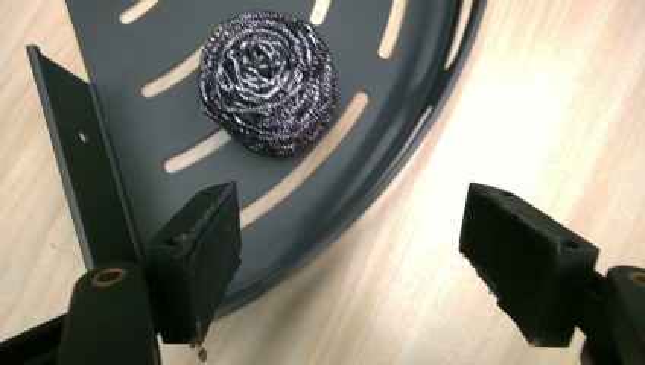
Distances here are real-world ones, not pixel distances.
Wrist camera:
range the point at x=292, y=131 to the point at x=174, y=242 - 7.5cm.
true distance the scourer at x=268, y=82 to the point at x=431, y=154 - 9.2cm.
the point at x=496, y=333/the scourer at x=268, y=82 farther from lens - The point at x=496, y=333.
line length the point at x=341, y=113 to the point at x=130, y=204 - 11.4cm.
